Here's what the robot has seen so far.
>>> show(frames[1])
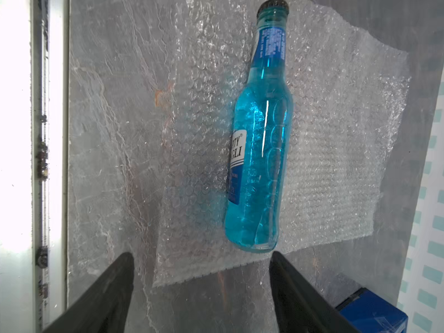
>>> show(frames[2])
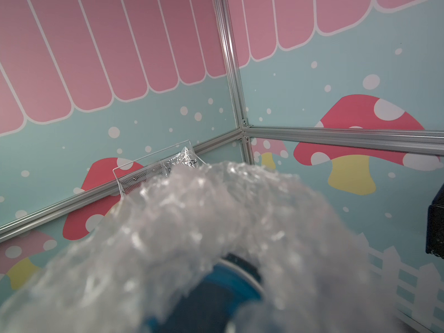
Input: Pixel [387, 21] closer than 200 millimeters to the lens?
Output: no
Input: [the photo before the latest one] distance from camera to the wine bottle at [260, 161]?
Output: 170 millimeters
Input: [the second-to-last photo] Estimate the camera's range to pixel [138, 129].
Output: 153 millimeters
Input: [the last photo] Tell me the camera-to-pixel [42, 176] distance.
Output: 440 millimeters
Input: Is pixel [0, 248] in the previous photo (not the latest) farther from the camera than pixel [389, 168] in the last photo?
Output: no
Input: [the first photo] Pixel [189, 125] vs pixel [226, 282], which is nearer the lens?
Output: pixel [189, 125]
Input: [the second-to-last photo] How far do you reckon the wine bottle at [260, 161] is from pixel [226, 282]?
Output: 152 millimeters
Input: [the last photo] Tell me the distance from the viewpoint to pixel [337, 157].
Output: 521 millimeters
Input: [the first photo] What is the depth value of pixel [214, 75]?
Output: 182 millimeters
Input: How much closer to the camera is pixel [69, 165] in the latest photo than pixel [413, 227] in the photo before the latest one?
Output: 86 millimeters
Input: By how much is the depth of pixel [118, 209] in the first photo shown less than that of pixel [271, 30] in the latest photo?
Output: 373 millimeters
